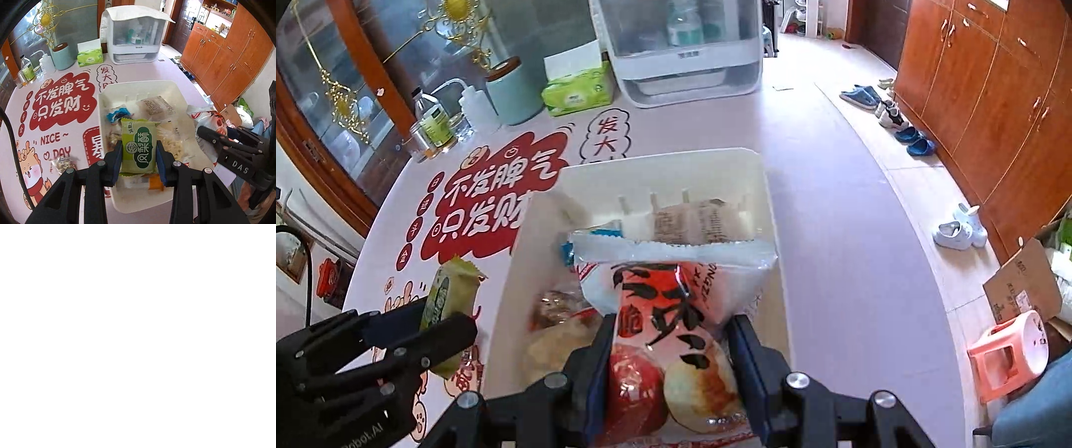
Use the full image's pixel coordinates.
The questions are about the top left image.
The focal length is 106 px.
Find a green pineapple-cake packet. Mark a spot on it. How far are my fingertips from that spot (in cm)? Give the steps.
Where the fingertips would meet: at (137, 144), depth ≈ 13.1 cm
Green pineapple-cake packet: at (138, 146), depth ≈ 10.7 cm
Forward = object depth − fingertip depth = 10.7 − 13.1 = -2.4 cm
Right of the fingertips ≈ 0.2 cm
Down from the fingertips ≈ -0.4 cm
Straight-line distance = √(forward² + right² + down²) = √((-2.4)² + 0.2² + (-0.4)²) = 2.4 cm
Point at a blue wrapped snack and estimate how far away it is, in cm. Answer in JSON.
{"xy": [117, 115], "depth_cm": 30.0}
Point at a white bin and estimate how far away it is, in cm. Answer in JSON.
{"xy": [110, 96], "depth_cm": 31.6}
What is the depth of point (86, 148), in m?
0.27
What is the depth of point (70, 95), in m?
0.35
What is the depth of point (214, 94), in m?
1.38
